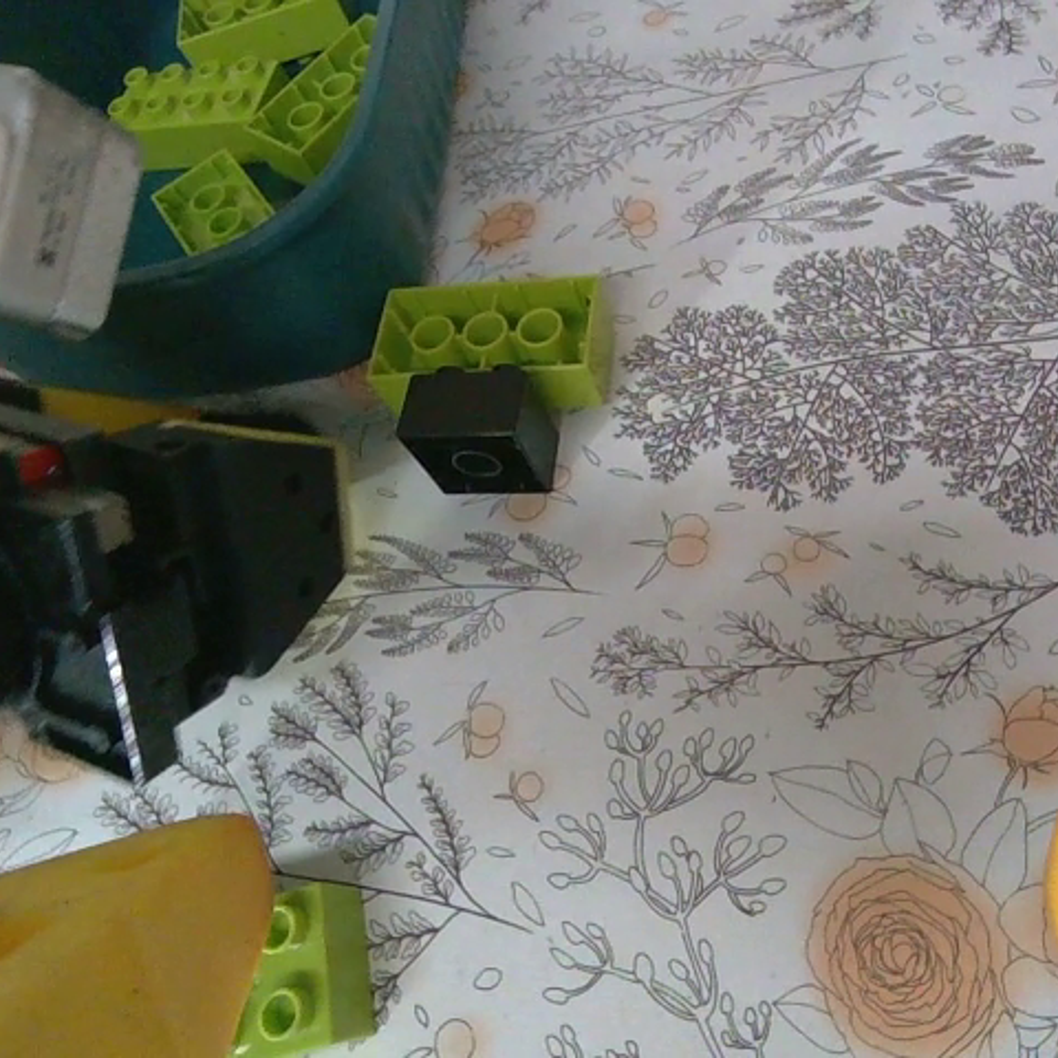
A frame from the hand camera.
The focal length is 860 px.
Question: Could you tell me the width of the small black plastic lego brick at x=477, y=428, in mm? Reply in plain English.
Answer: Measured across, the small black plastic lego brick at x=477, y=428 comes to 43 millimeters.

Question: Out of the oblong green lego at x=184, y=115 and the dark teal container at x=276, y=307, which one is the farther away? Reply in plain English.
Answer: Of the oblong green lego at x=184, y=115 and the dark teal container at x=276, y=307, the one with the larger depth is the oblong green lego.

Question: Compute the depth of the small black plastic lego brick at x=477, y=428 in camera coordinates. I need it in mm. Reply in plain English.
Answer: The scene depth at the small black plastic lego brick at x=477, y=428 is 212 millimeters.

